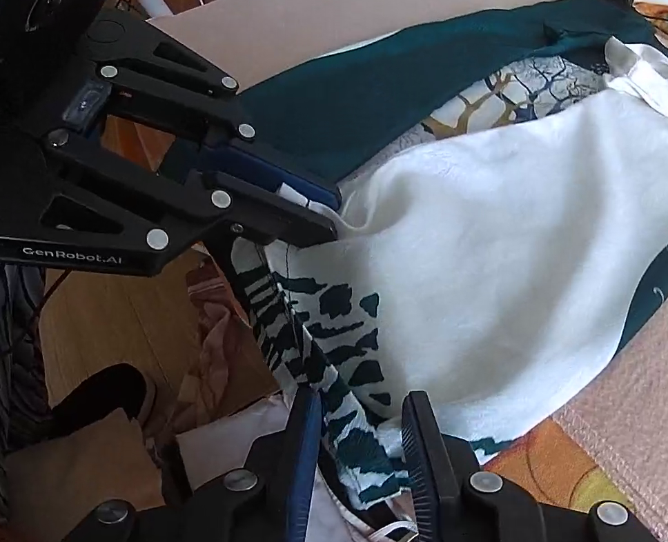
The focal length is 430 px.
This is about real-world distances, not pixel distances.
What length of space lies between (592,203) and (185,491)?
1.517 ft

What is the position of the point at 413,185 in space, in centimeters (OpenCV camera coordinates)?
(3.3, -3.6, 17.2)

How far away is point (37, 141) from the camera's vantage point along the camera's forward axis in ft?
0.344

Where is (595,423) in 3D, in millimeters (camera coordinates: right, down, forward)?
(87, 50, 116)

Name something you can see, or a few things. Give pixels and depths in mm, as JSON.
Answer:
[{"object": "zebra hem", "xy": [338, 335], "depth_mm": 143}]

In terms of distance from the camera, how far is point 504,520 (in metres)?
0.061

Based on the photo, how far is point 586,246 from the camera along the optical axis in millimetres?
154

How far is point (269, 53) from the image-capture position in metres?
0.295

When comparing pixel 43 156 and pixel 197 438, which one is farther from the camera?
pixel 197 438

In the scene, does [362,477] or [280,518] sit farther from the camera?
[362,477]

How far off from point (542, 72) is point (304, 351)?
10.14 inches

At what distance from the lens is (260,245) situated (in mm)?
164

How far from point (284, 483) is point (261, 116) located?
0.195 meters

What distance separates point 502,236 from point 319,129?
10.5cm

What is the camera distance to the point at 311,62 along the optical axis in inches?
10.05

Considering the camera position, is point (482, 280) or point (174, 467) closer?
point (482, 280)

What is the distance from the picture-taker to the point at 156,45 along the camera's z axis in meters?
0.145

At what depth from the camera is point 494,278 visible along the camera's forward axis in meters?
0.151
